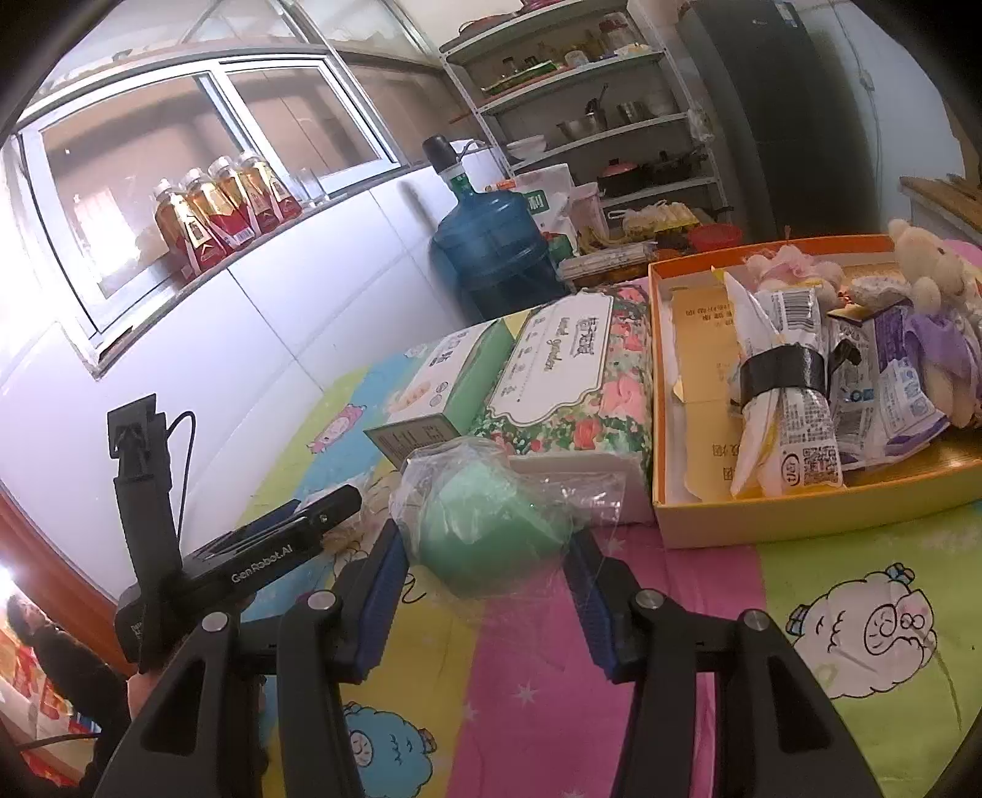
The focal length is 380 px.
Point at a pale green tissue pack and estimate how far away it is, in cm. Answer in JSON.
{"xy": [441, 402], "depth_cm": 18.3}
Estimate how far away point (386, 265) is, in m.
0.754
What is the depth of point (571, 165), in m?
1.641
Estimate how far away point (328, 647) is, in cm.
6.4
